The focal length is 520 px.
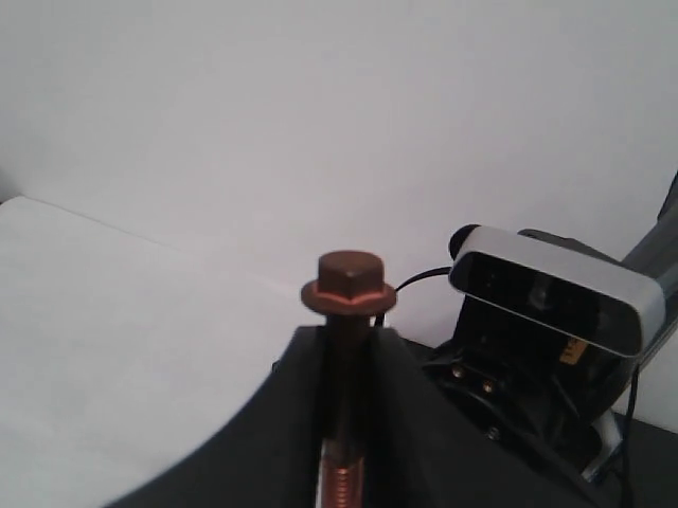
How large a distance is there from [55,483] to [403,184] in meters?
0.433

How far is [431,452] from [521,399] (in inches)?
6.26

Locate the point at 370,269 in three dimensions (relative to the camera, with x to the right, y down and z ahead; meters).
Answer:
(0.006, 0.008, 0.107)

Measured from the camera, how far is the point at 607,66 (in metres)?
0.523

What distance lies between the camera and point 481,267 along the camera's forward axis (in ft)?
0.728

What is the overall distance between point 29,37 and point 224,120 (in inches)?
9.71

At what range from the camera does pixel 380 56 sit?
0.555 m

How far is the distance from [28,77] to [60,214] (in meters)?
0.189

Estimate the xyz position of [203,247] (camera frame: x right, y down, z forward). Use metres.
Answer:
(-0.181, 0.021, 0.697)

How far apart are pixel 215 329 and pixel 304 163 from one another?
0.221m

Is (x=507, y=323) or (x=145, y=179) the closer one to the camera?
(x=507, y=323)

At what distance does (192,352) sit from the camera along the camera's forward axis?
568 millimetres

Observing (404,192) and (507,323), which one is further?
(404,192)

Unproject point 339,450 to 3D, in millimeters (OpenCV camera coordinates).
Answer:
(0, 47, 112)

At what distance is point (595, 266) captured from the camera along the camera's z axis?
0.709ft

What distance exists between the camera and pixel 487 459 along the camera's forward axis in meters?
0.069

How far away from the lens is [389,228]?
63.3cm

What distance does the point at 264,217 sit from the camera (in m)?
0.660

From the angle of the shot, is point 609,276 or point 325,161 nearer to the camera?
point 609,276

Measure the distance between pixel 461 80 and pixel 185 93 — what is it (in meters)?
0.313

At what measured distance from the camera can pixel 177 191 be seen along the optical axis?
669 millimetres
